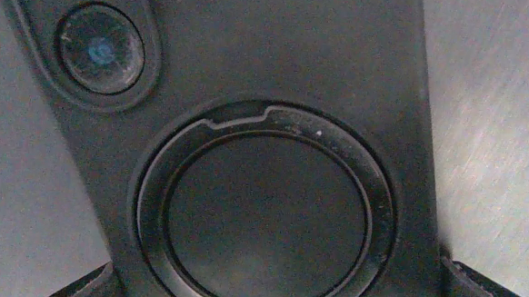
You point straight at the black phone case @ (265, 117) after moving 0.2 inches left and 1.9 inches up.
